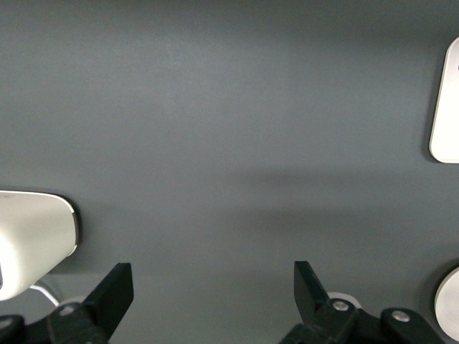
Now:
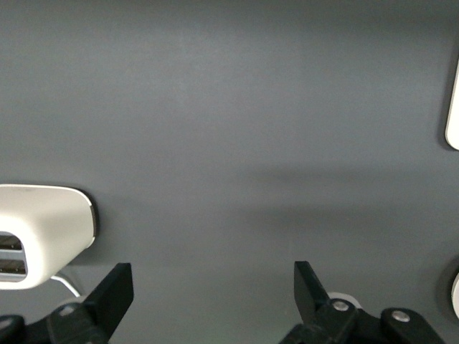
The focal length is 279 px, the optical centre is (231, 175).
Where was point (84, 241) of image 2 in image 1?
[65, 249]
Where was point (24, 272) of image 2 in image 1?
[1, 283]
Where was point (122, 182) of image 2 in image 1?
[107, 189]
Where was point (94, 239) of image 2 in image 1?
[76, 246]
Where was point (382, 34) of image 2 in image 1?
[369, 46]
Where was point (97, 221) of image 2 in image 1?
[79, 229]
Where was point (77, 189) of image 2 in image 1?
[59, 195]
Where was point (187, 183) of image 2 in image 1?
[173, 191]
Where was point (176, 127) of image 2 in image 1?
[163, 134]
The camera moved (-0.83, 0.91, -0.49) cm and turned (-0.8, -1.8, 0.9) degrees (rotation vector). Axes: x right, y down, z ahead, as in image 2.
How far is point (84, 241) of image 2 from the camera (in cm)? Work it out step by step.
Same point in image 1: (65, 249)
Lens distortion: small
Without the rotation = (65, 249) rotated by (0.8, 1.8, -0.9) degrees = (78, 246)
Disparity in x = 78 − 84 = -6 px, too small to triangulate
Estimated depth ≈ 53.7 cm
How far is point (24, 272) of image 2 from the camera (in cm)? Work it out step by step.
Same point in image 1: (1, 283)
Lens distortion: small
Without the rotation = (1, 283) rotated by (0.8, 1.8, -0.9) degrees = (18, 279)
Disparity in y = 279 − 272 = 7 px, too small to triangulate
Estimated depth ≈ 44.3 cm
